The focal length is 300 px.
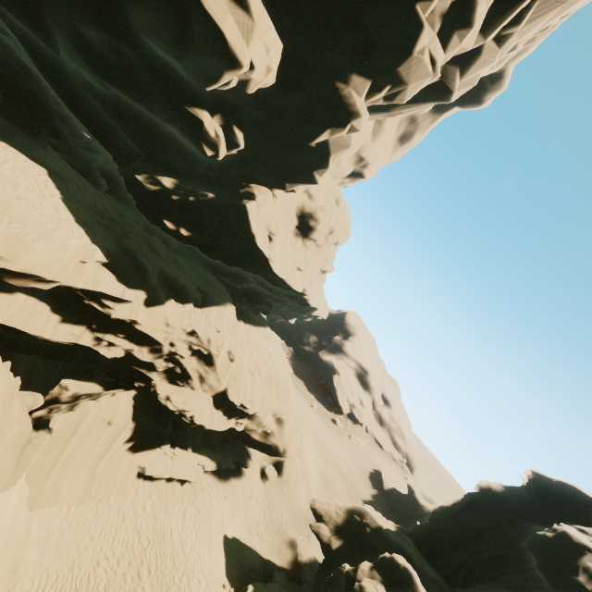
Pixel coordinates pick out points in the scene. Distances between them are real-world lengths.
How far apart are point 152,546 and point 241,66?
69.0ft

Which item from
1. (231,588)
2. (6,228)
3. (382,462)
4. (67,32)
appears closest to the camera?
(6,228)

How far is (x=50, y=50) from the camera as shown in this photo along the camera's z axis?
1386cm

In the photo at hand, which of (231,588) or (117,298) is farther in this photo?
(231,588)

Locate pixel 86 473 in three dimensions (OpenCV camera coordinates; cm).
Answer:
(-935, 790, 1320)

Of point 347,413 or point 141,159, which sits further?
point 347,413

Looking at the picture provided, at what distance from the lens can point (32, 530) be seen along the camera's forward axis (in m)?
11.0

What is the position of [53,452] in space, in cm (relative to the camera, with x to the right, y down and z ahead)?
(-972, 628, 1185)

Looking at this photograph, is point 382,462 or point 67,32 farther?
point 382,462

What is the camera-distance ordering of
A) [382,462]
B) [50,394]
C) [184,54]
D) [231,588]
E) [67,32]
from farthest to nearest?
[382,462] → [231,588] → [50,394] → [67,32] → [184,54]

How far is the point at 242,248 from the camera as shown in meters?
16.3

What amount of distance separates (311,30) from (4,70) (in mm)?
13940

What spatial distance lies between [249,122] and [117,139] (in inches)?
312

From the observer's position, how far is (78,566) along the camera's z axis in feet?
38.1

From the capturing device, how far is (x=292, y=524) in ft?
86.4

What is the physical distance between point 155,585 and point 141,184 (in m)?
18.9

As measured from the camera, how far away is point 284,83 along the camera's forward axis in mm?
13734

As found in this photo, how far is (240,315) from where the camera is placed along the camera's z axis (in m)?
35.0

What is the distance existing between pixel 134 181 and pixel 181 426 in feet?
50.9

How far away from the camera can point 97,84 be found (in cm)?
1424

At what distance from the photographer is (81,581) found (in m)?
11.4

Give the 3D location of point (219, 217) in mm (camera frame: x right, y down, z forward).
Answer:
(-4153, -4254, 16109)

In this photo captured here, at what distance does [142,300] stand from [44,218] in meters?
5.00
